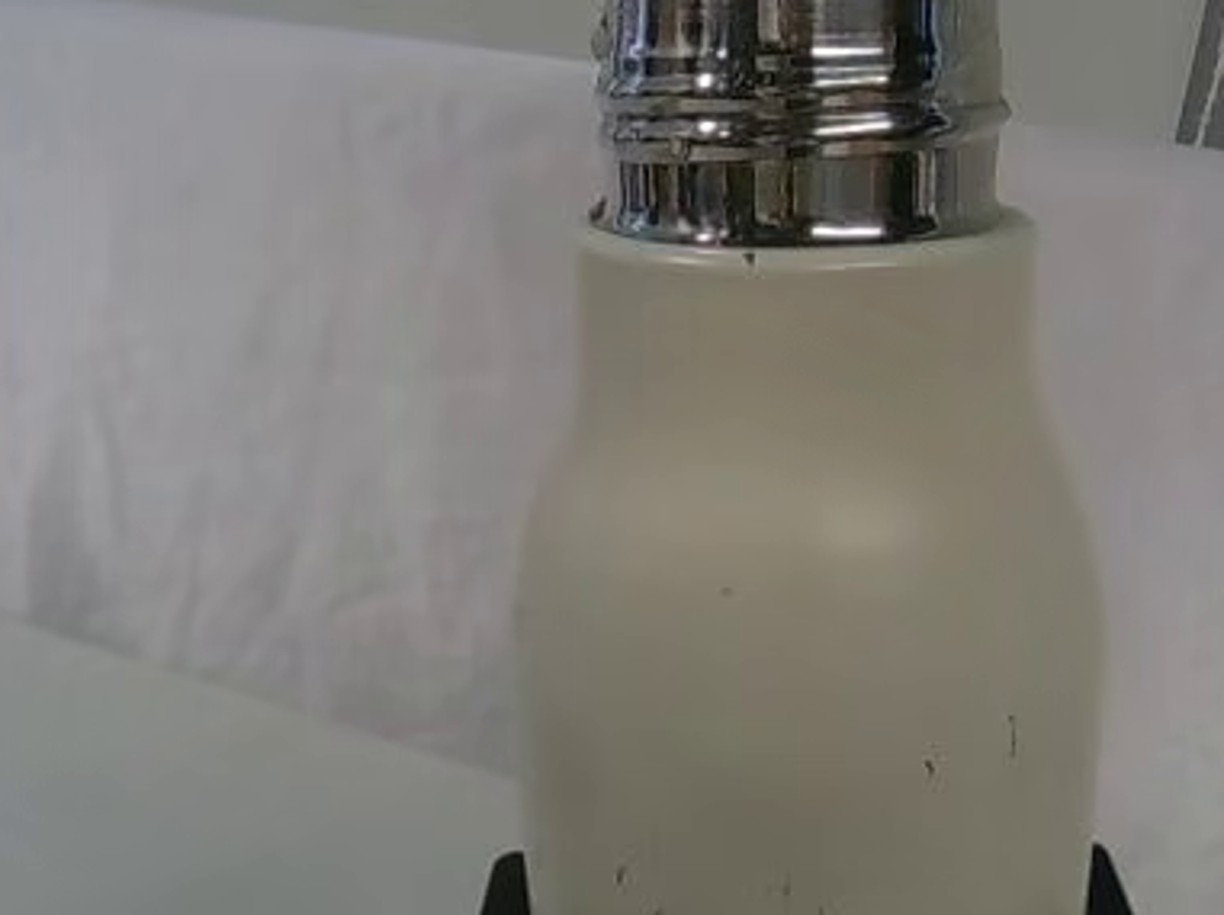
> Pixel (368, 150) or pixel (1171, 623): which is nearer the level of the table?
It's pixel (1171, 623).
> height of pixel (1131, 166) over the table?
It's 11.7 inches up.
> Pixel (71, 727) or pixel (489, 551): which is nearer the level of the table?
Pixel (71, 727) is lower.
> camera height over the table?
It's 10.9 inches up.
